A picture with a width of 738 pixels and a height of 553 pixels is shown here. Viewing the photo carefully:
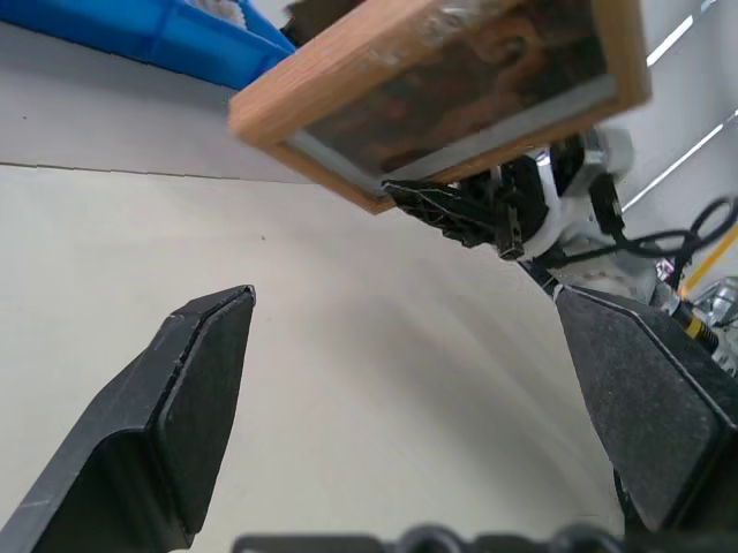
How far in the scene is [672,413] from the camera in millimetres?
66

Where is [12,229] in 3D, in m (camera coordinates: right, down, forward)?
(-0.157, -0.021, 0.198)

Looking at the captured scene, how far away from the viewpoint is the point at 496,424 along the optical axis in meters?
0.337

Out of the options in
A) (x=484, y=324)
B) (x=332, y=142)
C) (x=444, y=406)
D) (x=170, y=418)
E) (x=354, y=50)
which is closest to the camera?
(x=170, y=418)

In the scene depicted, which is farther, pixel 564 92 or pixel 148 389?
pixel 564 92

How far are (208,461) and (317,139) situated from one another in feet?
0.625

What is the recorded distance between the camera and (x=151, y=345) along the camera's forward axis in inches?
2.82

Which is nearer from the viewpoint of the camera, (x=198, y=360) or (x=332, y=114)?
(x=198, y=360)

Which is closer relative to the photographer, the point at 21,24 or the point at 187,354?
the point at 187,354

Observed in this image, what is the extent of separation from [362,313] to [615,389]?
0.250 m

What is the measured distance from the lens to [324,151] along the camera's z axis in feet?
0.811

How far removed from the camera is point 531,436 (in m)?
0.355

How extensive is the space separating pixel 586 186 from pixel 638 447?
0.787 ft

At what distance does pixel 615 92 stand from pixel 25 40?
0.355 metres

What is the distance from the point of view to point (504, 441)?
32.7 cm

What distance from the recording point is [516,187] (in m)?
0.278

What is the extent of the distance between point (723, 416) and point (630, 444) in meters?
0.020

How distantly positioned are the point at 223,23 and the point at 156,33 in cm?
5.8

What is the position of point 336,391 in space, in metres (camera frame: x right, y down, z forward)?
(-0.019, 0.064, 0.259)

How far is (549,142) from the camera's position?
9.56 inches

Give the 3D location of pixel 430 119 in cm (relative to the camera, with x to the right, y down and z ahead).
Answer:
(3.1, -8.0, 22.7)

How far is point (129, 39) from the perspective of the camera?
0.345 meters

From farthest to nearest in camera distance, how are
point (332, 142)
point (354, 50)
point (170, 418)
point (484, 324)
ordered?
point (484, 324) → point (332, 142) → point (354, 50) → point (170, 418)
